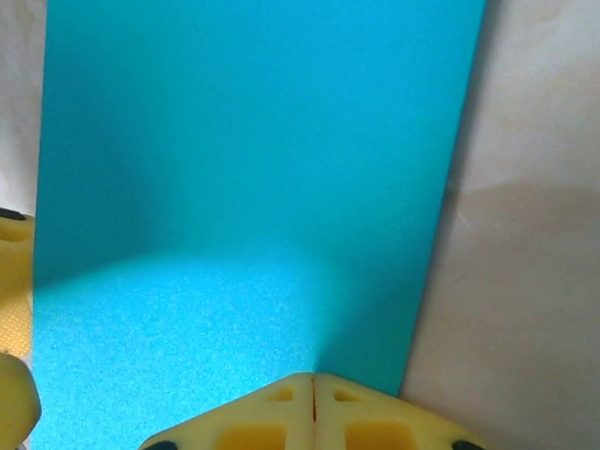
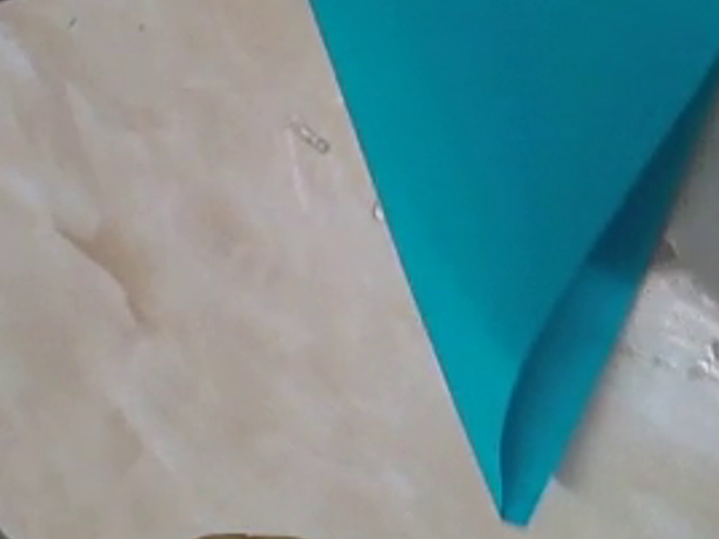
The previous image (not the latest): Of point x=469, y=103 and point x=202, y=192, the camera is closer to point x=469, y=103.
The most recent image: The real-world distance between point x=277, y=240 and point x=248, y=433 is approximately 0.036 m.
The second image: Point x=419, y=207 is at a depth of 0.137 m.
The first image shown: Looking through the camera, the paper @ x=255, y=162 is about 0.081 m away.
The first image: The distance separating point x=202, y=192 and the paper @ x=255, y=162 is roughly 0.014 m.
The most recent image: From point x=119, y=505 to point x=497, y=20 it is 0.124 m.
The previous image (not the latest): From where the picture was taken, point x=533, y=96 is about 0.055 m away.
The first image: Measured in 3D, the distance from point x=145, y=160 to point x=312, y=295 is 0.045 m.
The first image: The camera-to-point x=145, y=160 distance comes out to 0.091 m.
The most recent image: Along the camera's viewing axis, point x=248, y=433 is 0.173 m out.
